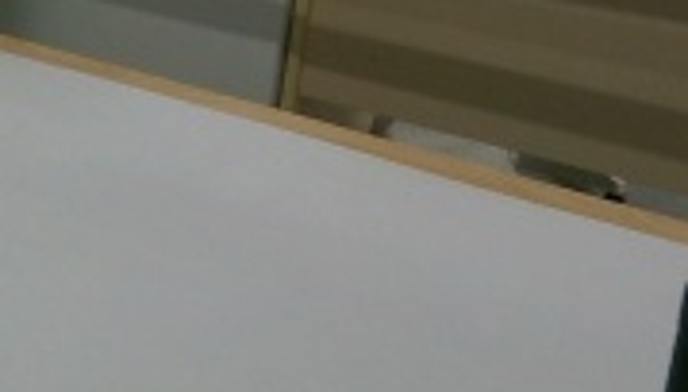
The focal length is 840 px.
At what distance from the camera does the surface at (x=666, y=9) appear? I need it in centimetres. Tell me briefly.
In camera coordinates, the surface at (x=666, y=9) has a depth of 136 cm.
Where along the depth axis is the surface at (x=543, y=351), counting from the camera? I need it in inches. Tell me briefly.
The estimated depth of the surface at (x=543, y=351) from the camera is 12 in.
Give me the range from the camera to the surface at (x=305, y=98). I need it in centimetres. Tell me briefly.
The camera is separated from the surface at (x=305, y=98) by 164 cm.
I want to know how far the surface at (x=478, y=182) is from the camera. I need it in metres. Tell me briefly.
The distance between the lens and the surface at (x=478, y=182) is 0.51 m.
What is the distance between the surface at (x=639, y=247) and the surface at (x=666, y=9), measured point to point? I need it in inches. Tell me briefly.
As the crow flies, the surface at (x=639, y=247) to the surface at (x=666, y=9) is 42 in.
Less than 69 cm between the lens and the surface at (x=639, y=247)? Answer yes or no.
yes
